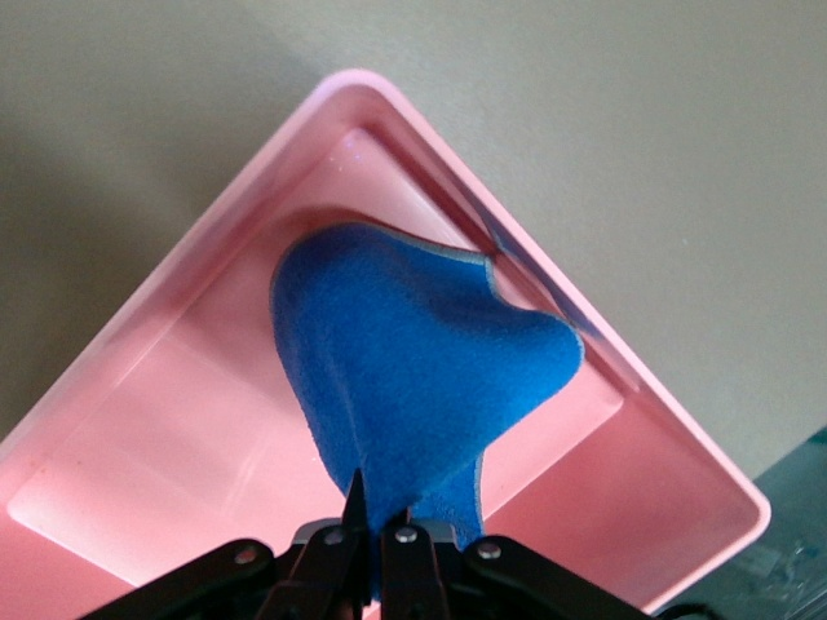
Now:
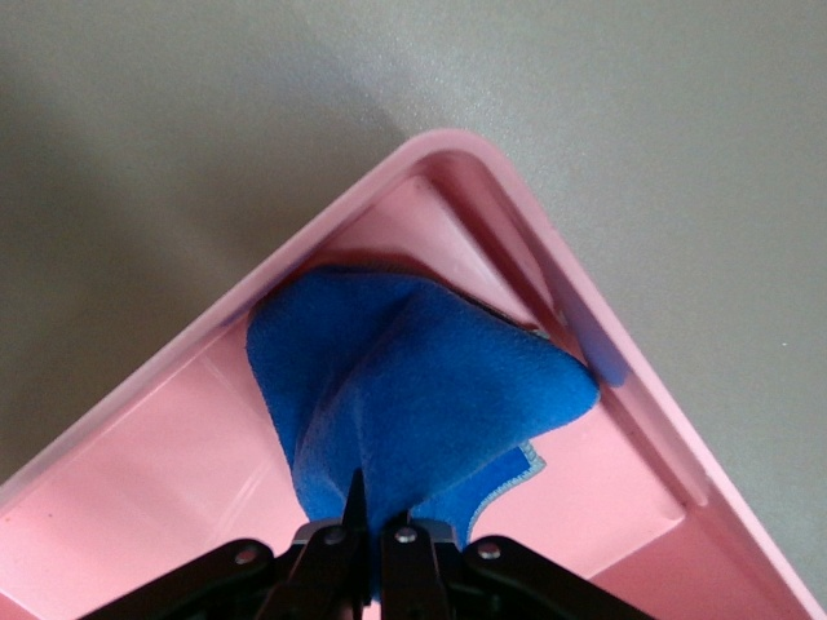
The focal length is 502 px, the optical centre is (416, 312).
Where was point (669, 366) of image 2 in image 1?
[592, 271]
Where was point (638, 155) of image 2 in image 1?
[539, 91]
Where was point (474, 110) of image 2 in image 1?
[396, 67]
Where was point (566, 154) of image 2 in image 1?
[478, 96]
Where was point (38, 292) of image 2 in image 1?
[43, 266]
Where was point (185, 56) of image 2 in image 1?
[145, 45]
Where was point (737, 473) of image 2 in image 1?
[663, 359]
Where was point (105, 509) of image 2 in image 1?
[125, 453]
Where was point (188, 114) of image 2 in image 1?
[154, 95]
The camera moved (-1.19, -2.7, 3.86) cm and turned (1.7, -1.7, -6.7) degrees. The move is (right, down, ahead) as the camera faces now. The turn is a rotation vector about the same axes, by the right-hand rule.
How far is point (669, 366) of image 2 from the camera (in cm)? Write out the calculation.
In image 1: (592, 271)
Lens distortion: small
With the camera's turn undone = (592, 271) rotated by (-1.7, 1.7, 6.7) degrees = (611, 307)
Shift in y = 307 - 366 = -59 px
Pixels from centre = 307 - 312 = -5 px
Depth = (focal length * move down - pixels from centre * move ahead) / shift = (502 * (-2.7) - (-5) * 3.86) / (-59) = (-1355.4 - (-19.3)) / (-59) = -1336.1 / (-59) = 22.6 cm
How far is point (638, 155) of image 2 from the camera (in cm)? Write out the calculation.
In image 1: (539, 91)
Lens distortion: small
With the camera's turn undone = (539, 91) rotated by (-1.7, 1.7, 6.7) degrees = (577, 123)
Shift in x = 577 - 638 = -61 px
Pixels from centre = 577 - 416 = 161 px
Depth = (focal length * move right - pixels from centre * move ahead) / shift = (502 * (-1.19) - 161 * 3.86) / (-61) = (-597.38 - 621.46) / (-61) = -1218.84 / (-61) = 20.0 cm
